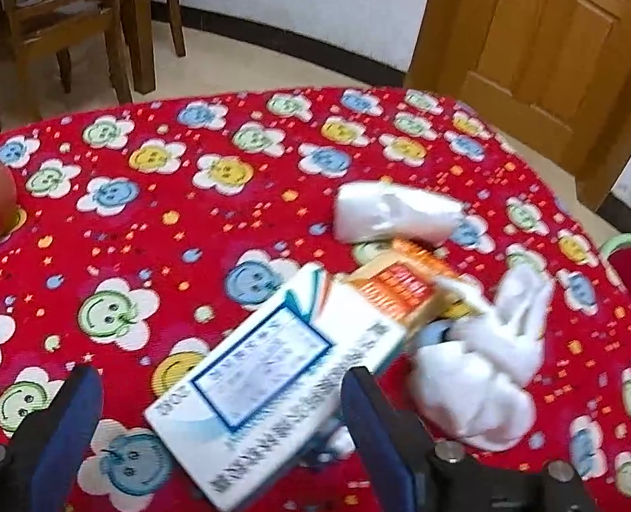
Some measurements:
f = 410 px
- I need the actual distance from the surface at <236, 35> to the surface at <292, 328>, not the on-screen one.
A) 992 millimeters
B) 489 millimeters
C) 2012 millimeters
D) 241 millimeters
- C)
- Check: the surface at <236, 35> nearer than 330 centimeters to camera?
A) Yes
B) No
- A)
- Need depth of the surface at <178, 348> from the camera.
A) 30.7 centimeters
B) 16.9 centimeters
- B)
